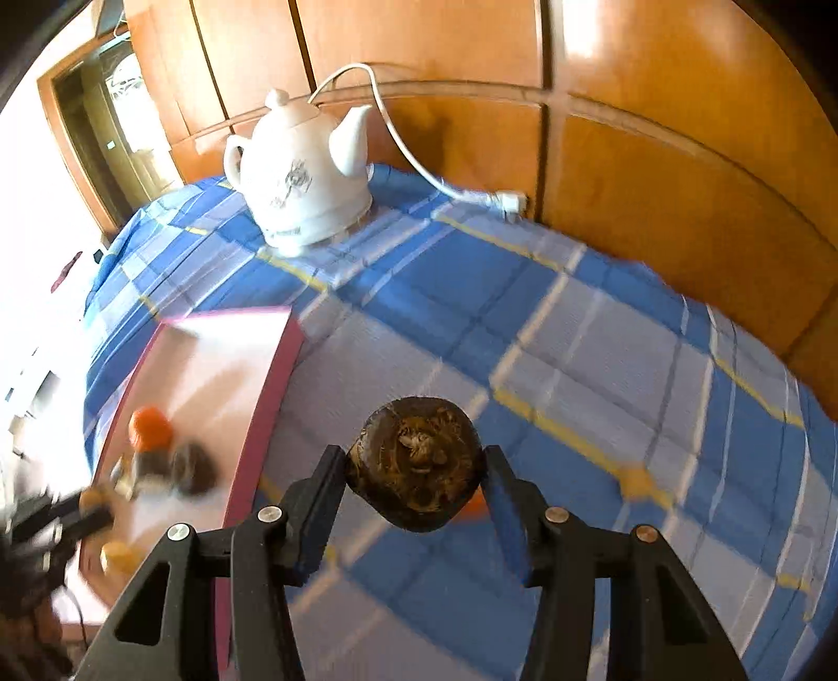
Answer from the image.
Suppose the image is cut down the middle and the two halves trade places. Would the part of the tray at [267, 398] then sit in the right-hand half?
Yes.
Would the tray at [267, 398] appear on the left or right if this photo were shown unmirrored?
Left.
